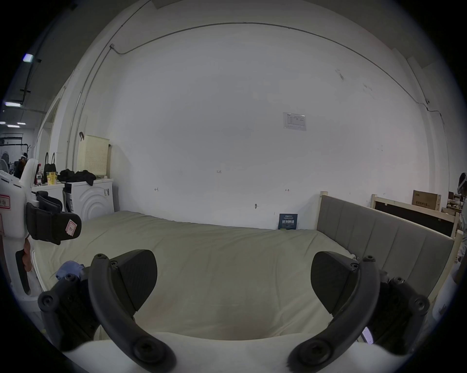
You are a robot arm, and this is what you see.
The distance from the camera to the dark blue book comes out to 46.1 inches.
